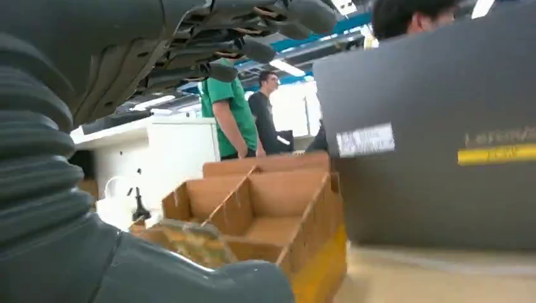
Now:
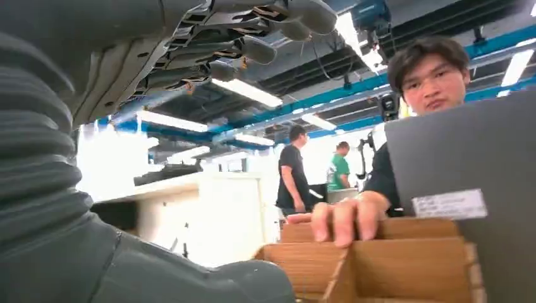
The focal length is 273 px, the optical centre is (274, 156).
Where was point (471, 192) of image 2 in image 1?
[384, 126]
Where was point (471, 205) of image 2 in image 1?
[383, 138]
